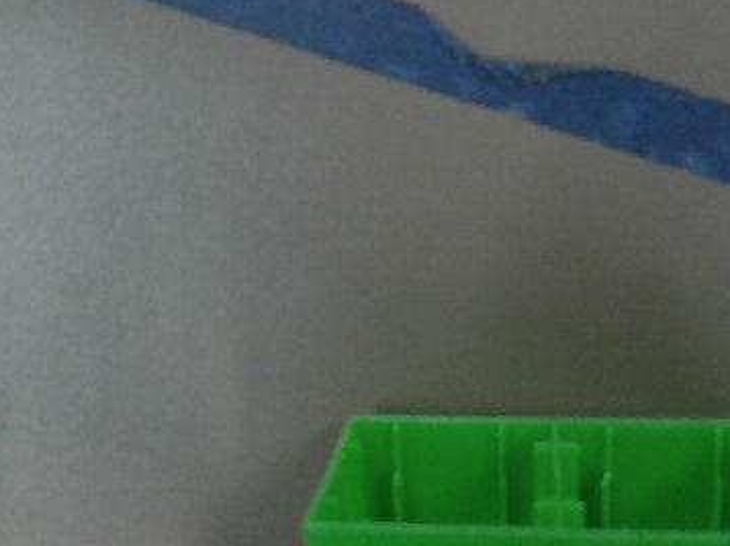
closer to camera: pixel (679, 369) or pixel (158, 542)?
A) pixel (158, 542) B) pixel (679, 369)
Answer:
B)
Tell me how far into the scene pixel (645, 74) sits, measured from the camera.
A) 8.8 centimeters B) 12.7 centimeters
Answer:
B)
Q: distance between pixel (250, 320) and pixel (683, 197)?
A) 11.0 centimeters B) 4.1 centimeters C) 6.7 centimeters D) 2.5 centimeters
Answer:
C)
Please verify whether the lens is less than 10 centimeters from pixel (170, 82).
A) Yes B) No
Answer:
B)
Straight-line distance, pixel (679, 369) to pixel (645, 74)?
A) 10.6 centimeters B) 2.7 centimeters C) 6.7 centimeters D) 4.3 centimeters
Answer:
D)
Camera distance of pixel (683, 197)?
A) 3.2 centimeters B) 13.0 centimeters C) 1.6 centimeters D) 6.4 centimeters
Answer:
B)
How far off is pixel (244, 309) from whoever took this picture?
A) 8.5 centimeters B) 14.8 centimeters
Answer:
B)
